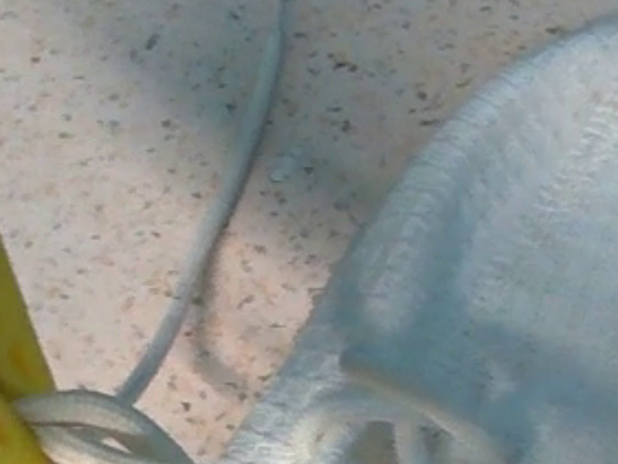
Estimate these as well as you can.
1. What is the Euclidean distance between the point at (137,69) and the point at (27,256)? (in cm) Round it. Return JSON.
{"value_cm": 6}
2. how far away is the point at (196,141) from the point at (91,36)
(in cm) Round it. Return JSON.
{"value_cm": 6}
3. The point at (517,20) — depth? (in cm) Round it. Return JSON.
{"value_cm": 22}
4. In the actual world, the point at (104,229) is how far from the point at (517,20)? (in cm) Round it. Return JSON.
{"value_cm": 12}
5. Where along the depth axis is the point at (137,69), counting from the camera? (in cm) Round it. Return JSON.
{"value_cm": 26}
6. Need depth of the point at (196,141) from the camera. (in cm) Round it. Return JSON.
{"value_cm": 24}
7. Find the distance between the point at (27,256) and the camera. (in cm) Round it. Return JSON.
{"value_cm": 25}
8. i need the depth for the point at (91,36)
(in cm) Round it. Return JSON.
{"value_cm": 27}
